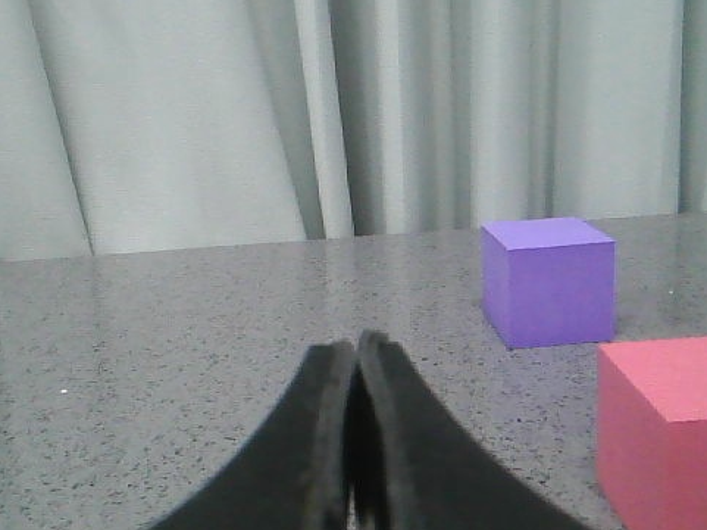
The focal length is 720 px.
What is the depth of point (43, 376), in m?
0.42
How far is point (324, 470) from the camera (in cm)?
7.8
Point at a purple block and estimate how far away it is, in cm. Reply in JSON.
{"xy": [548, 270], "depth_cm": 40.4}
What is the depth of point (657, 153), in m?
0.67
